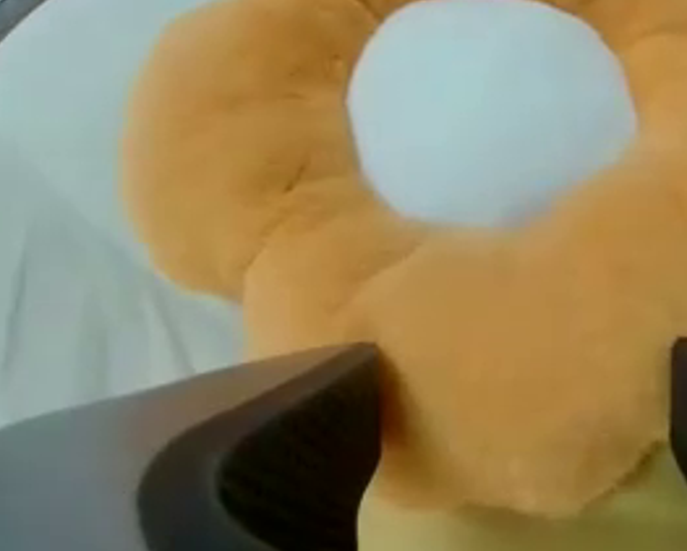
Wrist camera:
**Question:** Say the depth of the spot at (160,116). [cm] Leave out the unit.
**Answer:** 15.4

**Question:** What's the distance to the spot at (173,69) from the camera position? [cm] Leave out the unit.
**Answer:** 15.3

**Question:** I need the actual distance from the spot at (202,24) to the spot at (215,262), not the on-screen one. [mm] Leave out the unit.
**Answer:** 96

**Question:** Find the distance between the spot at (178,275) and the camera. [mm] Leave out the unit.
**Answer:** 172

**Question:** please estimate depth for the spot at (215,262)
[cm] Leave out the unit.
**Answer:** 16.0

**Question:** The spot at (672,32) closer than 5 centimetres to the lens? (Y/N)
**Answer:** N

